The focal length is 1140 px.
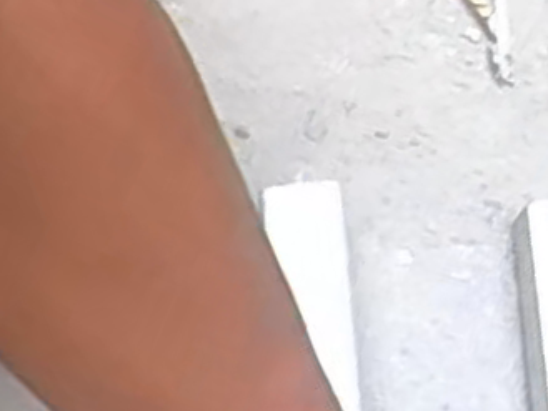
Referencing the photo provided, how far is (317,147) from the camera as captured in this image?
1.885 feet

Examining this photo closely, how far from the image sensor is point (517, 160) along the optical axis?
0.566 metres

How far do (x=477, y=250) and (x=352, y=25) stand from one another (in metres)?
0.132

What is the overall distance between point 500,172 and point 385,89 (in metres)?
0.071

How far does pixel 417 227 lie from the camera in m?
0.559

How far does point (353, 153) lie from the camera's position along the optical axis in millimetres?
574

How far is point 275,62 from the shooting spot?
578 millimetres

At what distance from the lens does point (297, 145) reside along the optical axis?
57.6cm

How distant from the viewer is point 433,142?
0.570 metres

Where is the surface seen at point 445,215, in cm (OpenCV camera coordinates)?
(8.4, 0.5, 56.0)

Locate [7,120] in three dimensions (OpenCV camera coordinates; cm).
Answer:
(-5.4, -1.7, 23.2)

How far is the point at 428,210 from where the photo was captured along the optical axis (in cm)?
56.2

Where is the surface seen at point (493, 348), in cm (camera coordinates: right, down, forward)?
(10.2, 6.6, 53.3)

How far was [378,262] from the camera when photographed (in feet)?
1.823

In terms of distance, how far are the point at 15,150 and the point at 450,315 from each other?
1.121 ft

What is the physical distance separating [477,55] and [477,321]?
13.7 cm
